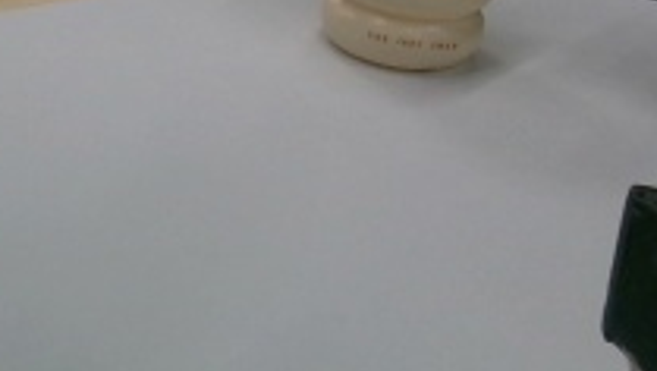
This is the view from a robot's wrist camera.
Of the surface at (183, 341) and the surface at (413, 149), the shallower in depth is the surface at (183, 341).
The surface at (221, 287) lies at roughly 24.3 cm from the camera.
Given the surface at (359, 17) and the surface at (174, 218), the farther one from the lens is the surface at (359, 17).
